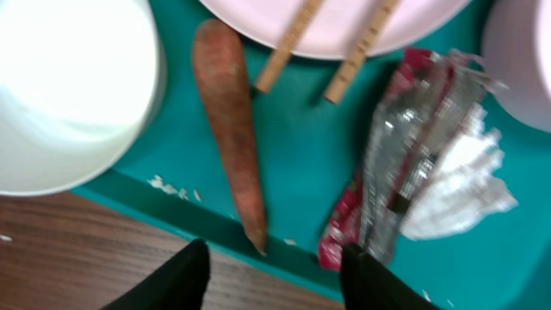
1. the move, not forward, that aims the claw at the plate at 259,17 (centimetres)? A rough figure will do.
left 1 centimetre / up 7 centimetres
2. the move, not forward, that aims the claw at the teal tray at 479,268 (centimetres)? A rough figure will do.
right 14 centimetres / down 8 centimetres
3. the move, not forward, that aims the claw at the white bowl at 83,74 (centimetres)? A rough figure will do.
left 11 centimetres / up 4 centimetres
